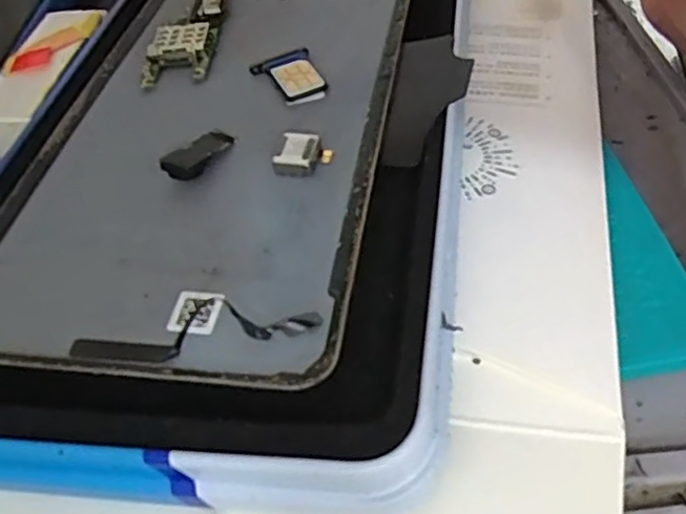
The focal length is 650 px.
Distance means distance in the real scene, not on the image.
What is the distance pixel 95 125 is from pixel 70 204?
2.6 cm

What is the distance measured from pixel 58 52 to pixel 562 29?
0.449 ft

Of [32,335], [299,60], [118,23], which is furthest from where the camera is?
[118,23]

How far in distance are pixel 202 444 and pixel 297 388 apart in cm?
1.6

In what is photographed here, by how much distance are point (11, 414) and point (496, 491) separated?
0.075m

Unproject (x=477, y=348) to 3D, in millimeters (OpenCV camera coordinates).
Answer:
(24, 16, 117)

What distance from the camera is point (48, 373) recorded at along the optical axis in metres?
0.110

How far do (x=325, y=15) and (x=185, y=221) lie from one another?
0.078 m

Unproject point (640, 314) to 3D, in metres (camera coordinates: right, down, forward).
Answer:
(0.057, 0.011, 0.121)

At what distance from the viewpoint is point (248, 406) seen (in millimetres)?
102

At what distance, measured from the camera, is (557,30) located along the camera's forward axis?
178mm

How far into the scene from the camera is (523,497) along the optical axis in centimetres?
9.9

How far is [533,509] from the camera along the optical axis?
0.097 metres

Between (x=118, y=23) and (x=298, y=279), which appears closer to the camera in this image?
(x=298, y=279)

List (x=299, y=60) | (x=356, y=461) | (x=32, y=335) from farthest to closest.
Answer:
(x=299, y=60) > (x=32, y=335) > (x=356, y=461)

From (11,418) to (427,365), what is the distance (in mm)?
64

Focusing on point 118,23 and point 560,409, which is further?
point 118,23

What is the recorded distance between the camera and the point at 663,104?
167mm

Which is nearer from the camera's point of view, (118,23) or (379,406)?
(379,406)

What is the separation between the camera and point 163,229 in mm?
128

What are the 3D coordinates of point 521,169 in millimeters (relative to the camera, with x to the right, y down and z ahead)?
(40, -20, 143)

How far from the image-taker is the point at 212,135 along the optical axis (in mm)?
143

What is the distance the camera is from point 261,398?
0.336 ft
